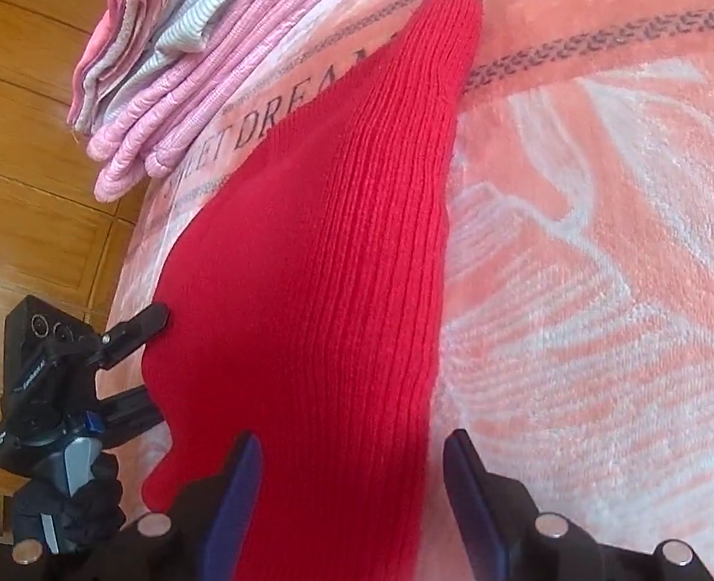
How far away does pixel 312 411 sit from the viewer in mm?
148

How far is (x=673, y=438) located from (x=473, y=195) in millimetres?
116

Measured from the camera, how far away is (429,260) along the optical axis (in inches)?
5.95

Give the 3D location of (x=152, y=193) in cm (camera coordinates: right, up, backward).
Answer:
(-31.8, 15.8, -63.5)

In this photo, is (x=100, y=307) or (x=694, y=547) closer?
(x=694, y=547)

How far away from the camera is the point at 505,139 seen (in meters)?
0.167

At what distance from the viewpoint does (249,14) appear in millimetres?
383

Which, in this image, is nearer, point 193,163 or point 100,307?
point 193,163

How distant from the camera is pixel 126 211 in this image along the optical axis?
1.606 metres

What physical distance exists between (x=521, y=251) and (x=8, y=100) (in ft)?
6.489

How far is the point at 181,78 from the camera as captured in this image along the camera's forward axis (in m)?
0.439

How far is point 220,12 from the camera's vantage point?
36.9 cm

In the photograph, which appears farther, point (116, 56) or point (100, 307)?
point (100, 307)

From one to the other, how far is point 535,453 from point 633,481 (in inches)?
1.28

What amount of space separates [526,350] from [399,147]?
86 millimetres

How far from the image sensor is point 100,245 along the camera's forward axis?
1526 mm

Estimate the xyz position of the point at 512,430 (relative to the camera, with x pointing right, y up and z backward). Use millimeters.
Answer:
(49, -43, -128)

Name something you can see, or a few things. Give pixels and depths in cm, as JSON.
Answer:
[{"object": "peach-pink blanket", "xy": [678, 292], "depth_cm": 10.2}]
